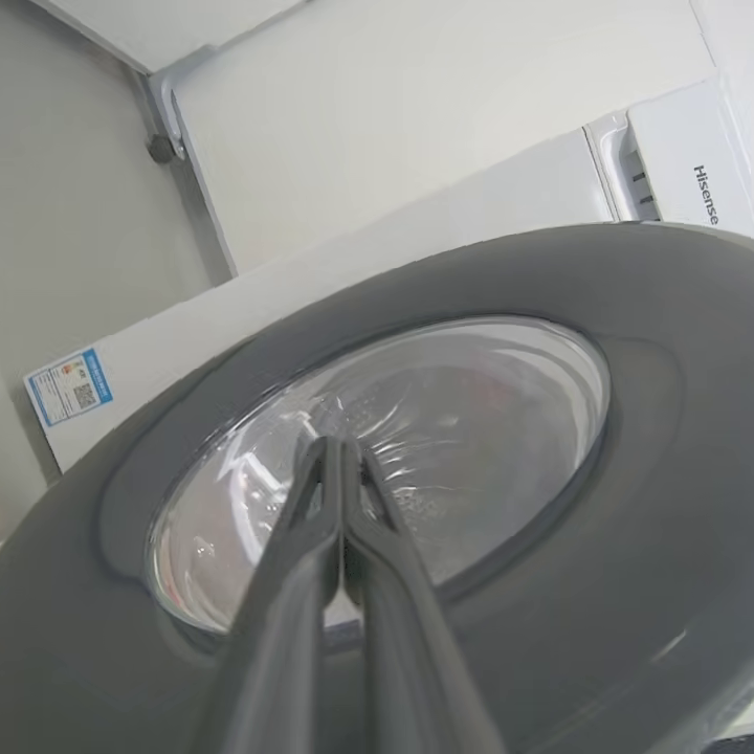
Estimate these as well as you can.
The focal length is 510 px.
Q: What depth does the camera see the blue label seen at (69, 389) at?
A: 57.8cm
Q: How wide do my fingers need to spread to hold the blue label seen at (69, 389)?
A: 6.5cm
